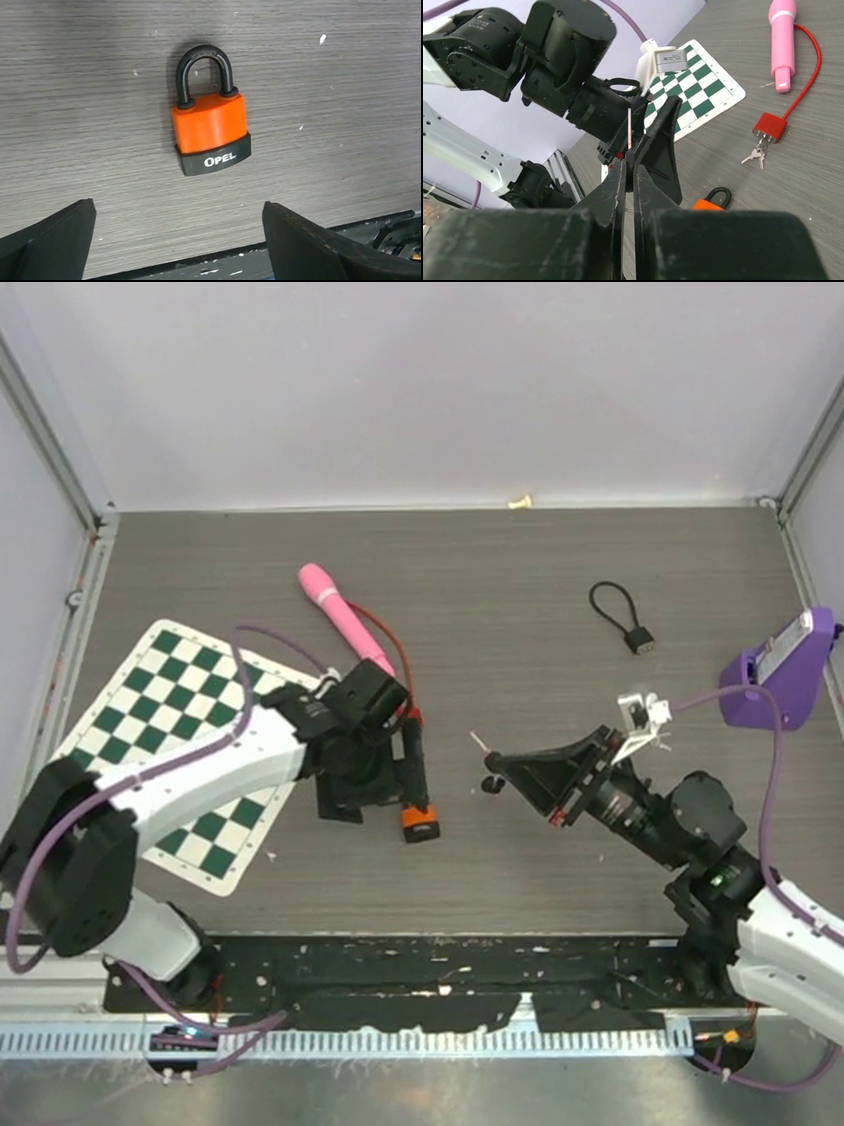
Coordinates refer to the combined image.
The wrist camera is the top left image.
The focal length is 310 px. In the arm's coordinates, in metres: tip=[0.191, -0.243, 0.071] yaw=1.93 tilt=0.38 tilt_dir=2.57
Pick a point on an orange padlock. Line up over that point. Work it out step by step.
Orange padlock: pixel (211, 132)
Spot straight below the gripper: (148, 141)
Offset right in the picture: about 0.032 m
Offset up in the picture: about 0.014 m
Picture right, in the arm's axes = (cos(yaw), sin(yaw)) = (cos(1.93), sin(1.93)) = (-0.352, 0.936)
Picture up, in the arm's axes = (-sin(yaw), cos(yaw)) = (-0.936, -0.352)
Move = offset right * picture right + offset up * picture up = 0.032 * (-0.352, 0.936) + 0.014 * (-0.936, -0.352) = (-0.024, 0.025) m
Target = tip + move = (0.191, -0.243) + (-0.024, 0.025) = (0.167, -0.218) m
Distance to move = sqrt((-0.024)^2 + 0.025^2) = 0.035 m
Lined up before moving (within 0.02 m)? 0.035 >= 0.02, so no
